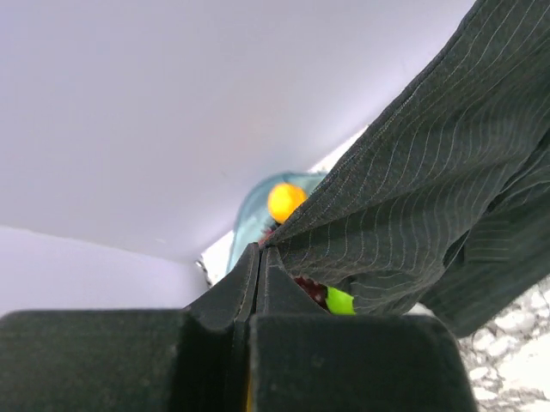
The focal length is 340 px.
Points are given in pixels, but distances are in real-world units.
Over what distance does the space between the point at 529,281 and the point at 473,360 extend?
0.370 ft

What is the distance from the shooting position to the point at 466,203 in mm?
232

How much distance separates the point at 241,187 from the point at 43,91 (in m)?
0.30

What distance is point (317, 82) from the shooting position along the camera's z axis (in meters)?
0.45

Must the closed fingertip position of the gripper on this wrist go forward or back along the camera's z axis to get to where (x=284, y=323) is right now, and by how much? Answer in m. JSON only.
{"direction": "back", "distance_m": 0.115}

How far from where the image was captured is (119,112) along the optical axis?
0.37 meters

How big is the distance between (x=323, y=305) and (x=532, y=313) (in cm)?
23.9

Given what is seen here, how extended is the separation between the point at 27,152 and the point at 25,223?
0.12 m

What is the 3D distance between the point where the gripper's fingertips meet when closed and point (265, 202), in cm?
38.4

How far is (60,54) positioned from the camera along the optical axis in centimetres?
30.2

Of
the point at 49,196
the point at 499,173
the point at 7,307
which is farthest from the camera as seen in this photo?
the point at 49,196

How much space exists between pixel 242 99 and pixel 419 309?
34.3 cm

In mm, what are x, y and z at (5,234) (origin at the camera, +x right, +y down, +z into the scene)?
(-337, 31, 412)

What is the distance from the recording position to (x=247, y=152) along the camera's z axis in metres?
0.51

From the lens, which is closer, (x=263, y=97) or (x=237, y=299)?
(x=237, y=299)

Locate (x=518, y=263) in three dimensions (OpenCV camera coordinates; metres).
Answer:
(0.271, 0.061, 0.374)

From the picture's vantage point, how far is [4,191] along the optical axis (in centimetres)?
38.6

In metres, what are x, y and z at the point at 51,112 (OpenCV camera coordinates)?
(-0.231, -0.099, 0.339)

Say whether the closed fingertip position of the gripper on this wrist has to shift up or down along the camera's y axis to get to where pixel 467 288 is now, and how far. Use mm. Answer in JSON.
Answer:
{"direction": "down", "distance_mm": 73}

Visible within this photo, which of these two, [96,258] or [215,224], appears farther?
[215,224]

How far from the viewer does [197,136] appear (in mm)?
442

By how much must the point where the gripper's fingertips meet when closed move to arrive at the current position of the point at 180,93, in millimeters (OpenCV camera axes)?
(-105, -152, 234)

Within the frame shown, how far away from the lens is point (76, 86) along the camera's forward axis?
329 millimetres

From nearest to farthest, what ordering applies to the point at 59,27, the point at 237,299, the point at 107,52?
the point at 237,299 → the point at 59,27 → the point at 107,52

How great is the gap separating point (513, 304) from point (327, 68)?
14.46 inches

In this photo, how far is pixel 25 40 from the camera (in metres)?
0.28

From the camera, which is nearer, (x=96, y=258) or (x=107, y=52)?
(x=107, y=52)
